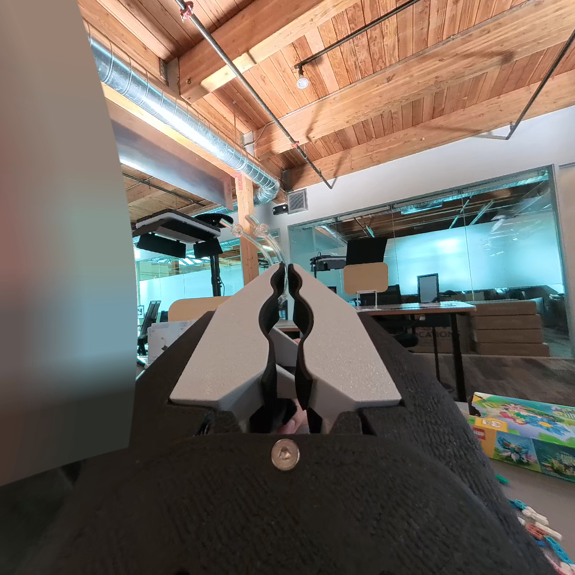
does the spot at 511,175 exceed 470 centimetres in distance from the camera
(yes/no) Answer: no
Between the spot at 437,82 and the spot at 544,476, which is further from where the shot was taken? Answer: In this photo, of the spot at 544,476 and the spot at 437,82, the more distant one is the spot at 437,82.
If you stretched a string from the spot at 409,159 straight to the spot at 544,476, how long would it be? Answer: The estimated distance from the spot at 544,476 to the spot at 409,159 is 427 centimetres.
